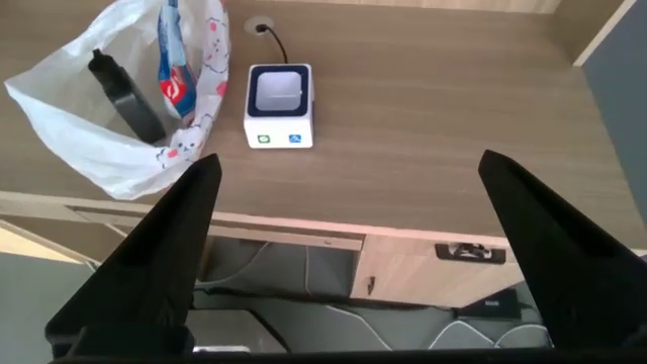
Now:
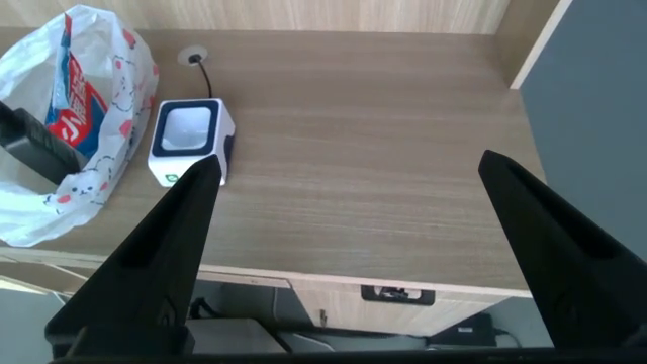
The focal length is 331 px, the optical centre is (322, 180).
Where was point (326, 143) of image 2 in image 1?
[403, 111]
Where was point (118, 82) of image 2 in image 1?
[210, 44]
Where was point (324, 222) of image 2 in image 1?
[410, 183]
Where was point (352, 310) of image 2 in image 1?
[403, 277]
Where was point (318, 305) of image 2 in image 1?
[373, 271]
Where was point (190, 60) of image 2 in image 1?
[257, 29]
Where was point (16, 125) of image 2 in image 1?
[122, 83]
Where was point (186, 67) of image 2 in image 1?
[254, 36]
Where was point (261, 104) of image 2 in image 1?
[335, 73]
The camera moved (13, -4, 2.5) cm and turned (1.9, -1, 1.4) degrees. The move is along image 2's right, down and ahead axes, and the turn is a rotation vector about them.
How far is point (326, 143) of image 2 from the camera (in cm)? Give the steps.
Match in image 1: (403, 111)
Lens distortion: small
Without the rotation = (403, 111) rotated by (-1.9, 1, -1.4) degrees = (407, 120)
Shift in x = 407 - 326 = 81 px
Pixels from centre = 407 - 322 = 85 px
Depth = (focal length · move right - pixels from centre · move ahead) / shift = (331 · 13 - 85 · 2.5) / 81 = (4303 - 212.5) / 81 = 4090.5 / 81 = 50.5 cm
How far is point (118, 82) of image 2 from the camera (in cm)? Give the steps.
Match in image 1: (210, 44)
Lens distortion: small
Without the rotation = (210, 44) rotated by (-1.9, 1, -1.4) degrees = (215, 60)
Shift in x = 215 - 118 = 97 px
Pixels from centre = 215 - 322 = -107 px
Depth = (focal length · move right - pixels from centre · move ahead) / shift = (331 · 13 - (-107) · 2.5) / 97 = (4303 - (-267.5)) / 97 = 4570.5 / 97 = 47.1 cm
